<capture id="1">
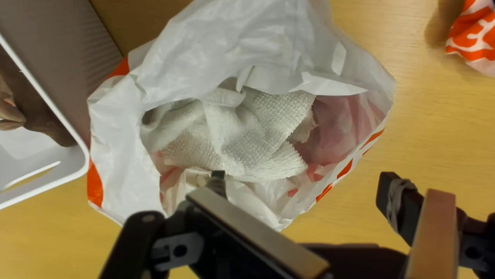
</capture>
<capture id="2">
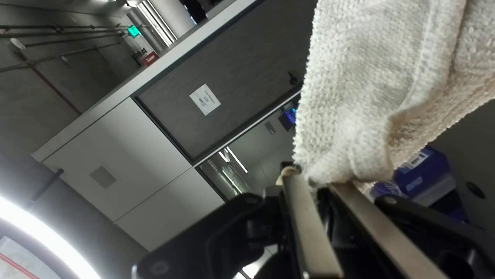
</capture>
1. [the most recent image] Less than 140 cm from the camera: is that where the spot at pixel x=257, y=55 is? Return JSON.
{"answer": false}
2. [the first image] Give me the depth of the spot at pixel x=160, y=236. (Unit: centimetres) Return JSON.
{"answer_cm": 10.1}
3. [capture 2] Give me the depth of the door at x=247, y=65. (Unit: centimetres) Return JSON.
{"answer_cm": 300.8}
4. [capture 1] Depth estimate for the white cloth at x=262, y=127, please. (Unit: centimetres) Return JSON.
{"answer_cm": 27.0}
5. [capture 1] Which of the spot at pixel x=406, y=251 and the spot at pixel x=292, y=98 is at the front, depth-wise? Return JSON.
{"answer": "spot at pixel x=292, y=98"}
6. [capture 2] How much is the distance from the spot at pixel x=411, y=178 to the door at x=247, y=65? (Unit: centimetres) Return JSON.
{"answer_cm": 229.2}
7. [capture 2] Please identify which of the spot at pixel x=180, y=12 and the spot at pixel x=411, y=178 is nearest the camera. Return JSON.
{"answer": "spot at pixel x=411, y=178"}
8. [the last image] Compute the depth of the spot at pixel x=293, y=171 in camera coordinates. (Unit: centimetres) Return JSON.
{"answer_cm": 15.3}
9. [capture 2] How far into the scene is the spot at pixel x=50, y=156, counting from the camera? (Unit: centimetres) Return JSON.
{"answer_cm": 321.1}
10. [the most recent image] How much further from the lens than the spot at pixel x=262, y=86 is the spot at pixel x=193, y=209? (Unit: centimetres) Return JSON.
{"answer_cm": 48.5}
